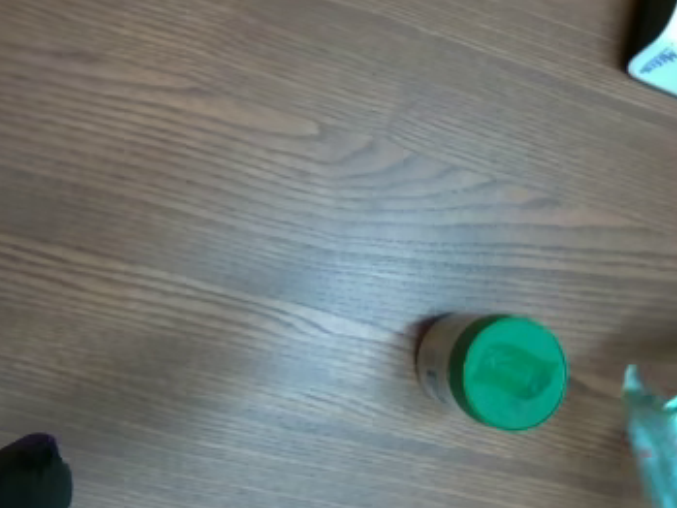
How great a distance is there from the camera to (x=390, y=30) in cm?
44.5

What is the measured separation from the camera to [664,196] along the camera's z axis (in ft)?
1.562

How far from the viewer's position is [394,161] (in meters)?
0.438

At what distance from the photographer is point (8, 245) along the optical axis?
39.0cm

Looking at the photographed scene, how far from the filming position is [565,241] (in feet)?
1.500

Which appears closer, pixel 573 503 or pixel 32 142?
pixel 32 142

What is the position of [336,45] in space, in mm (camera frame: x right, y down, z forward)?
(-1, -145, 437)

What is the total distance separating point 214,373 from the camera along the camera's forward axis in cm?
40.5

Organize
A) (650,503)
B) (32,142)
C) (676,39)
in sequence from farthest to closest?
(650,503)
(676,39)
(32,142)

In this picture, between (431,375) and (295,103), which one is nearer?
(431,375)

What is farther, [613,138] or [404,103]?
[613,138]

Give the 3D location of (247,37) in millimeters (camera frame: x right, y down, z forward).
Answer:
(-60, -145, 426)

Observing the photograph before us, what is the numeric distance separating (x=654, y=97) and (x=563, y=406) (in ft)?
0.826

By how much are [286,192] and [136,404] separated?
0.163 m

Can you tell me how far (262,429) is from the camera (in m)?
0.408

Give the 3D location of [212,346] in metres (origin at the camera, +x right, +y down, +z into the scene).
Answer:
(-0.079, 0.058, 0.406)

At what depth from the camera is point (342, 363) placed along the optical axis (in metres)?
0.420

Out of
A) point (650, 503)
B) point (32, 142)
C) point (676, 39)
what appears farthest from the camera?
point (650, 503)

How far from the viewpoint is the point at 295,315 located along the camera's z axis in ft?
1.369

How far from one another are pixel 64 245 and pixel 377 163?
20.6cm

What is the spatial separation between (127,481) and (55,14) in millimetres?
294

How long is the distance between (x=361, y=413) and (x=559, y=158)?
237 mm

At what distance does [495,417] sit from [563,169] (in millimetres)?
209
